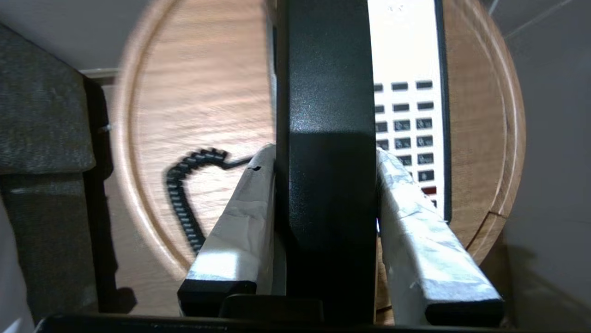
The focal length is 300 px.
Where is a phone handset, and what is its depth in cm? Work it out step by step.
Pixel: (326, 115)
Edge pixels: (276, 161), (375, 161)
Size in pixels = 375 - 276 = 99 px
Physical size ~ 3.2 cm
Distance from the camera = focal length * physical size / size in pixels = 300 * 3.2 / 99 = 9.7 cm
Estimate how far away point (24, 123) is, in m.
0.511
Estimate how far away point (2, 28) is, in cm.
49.7
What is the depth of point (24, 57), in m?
0.533
